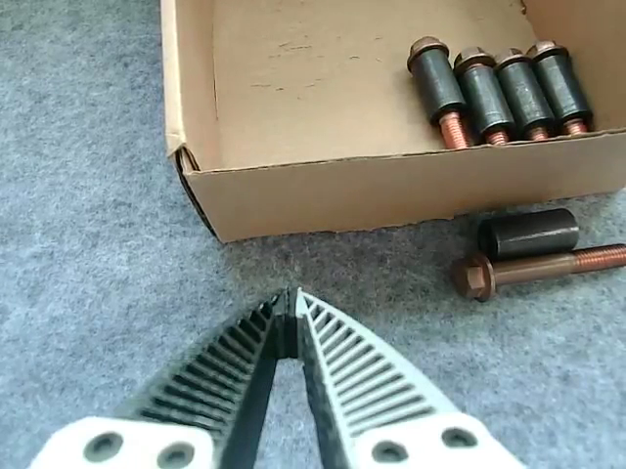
The range from the camera to the spot at pixel (557,305) is 17.1 centimetres.
In camera coordinates, the spot at pixel (372,180) has a depth of 14.8 centimetres.
The camera's distance to the spot at pixel (400,302) is greater than its distance to the spot at pixel (124,418) by 9.6 centimetres.
The distance from the camera to the spot at pixel (391,310) is 17.1 centimetres.
The image puts the spot at pixel (89,66) at a depth of 22.7 centimetres.
